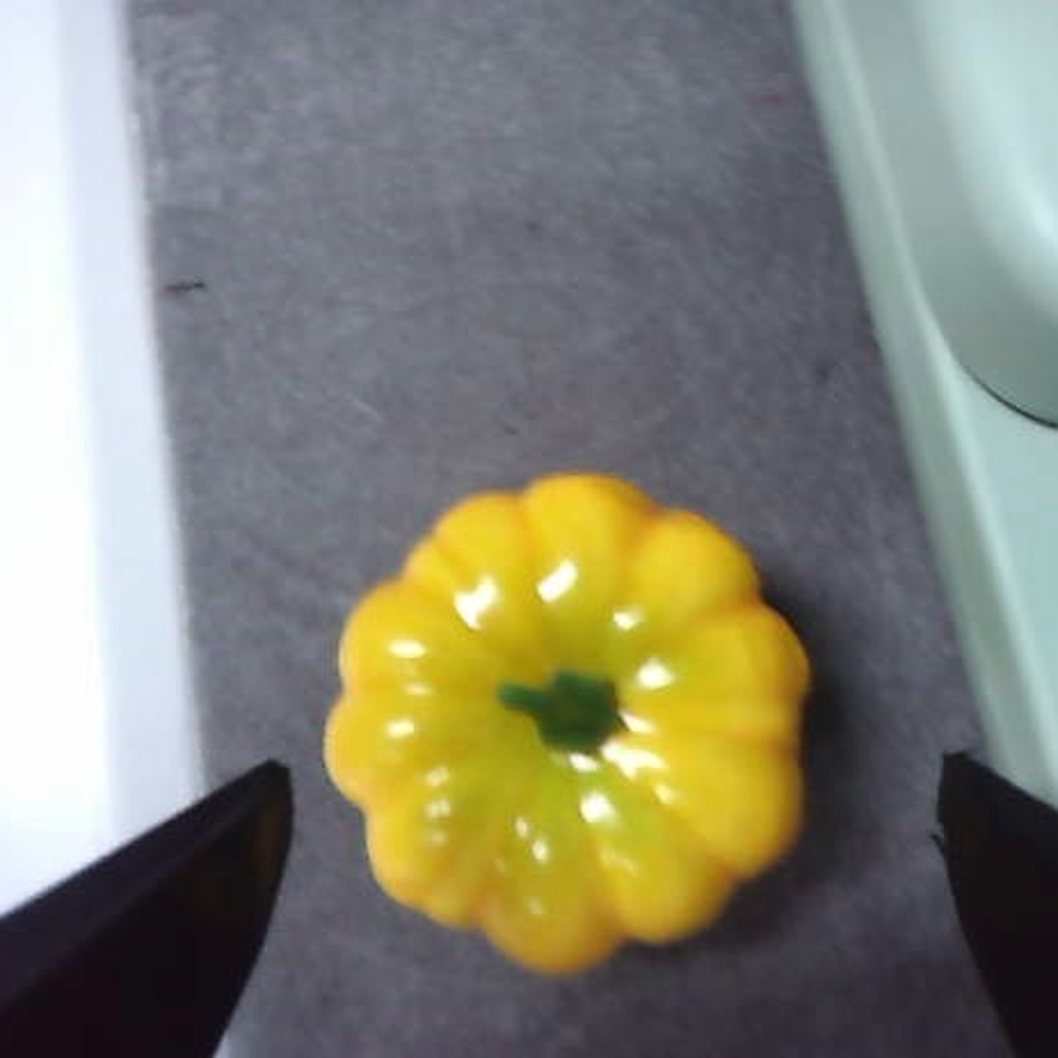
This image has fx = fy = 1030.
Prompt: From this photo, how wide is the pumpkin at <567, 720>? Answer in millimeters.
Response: 76 millimeters or so.

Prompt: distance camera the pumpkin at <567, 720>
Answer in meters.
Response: I'd say 0.156 meters.

